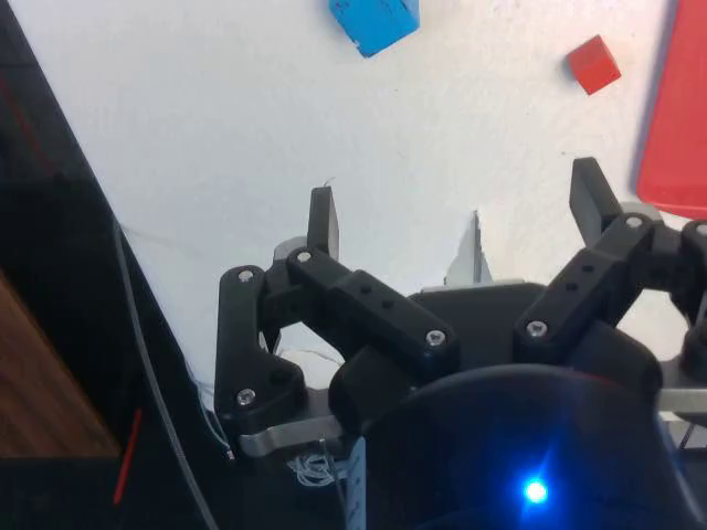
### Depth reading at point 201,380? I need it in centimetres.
93.3 cm

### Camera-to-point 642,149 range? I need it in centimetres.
62.6 cm

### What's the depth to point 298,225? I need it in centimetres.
71.4 cm

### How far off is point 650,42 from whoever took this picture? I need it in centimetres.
55.0 cm

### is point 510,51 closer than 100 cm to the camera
yes

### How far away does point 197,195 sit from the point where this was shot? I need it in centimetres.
68.8 cm

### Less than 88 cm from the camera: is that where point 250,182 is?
yes

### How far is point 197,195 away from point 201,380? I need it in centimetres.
33.7 cm

